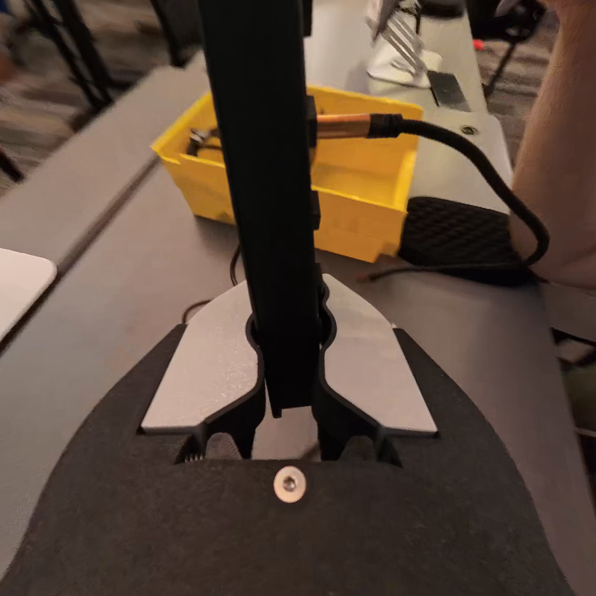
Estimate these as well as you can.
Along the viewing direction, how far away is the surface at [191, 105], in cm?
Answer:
roughly 54 centimetres
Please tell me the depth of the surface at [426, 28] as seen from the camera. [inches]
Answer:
roughly 35 inches
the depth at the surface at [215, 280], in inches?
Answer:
roughly 13 inches
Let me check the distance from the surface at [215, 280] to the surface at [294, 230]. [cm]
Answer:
roughly 28 centimetres
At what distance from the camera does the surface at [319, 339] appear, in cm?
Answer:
roughly 9 centimetres
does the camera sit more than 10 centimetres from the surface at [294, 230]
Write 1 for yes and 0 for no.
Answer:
0
